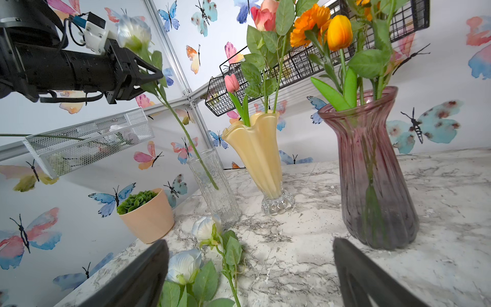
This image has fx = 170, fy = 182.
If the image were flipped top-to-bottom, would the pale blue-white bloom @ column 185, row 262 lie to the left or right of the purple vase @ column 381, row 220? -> Left
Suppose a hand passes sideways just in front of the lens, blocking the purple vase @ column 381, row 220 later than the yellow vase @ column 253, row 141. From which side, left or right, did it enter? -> Left
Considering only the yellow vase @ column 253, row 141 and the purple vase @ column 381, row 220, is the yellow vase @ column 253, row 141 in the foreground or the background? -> The background
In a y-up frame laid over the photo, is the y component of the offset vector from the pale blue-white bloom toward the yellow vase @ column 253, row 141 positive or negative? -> Positive
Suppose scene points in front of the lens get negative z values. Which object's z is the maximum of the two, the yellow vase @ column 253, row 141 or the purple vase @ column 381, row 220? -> The purple vase
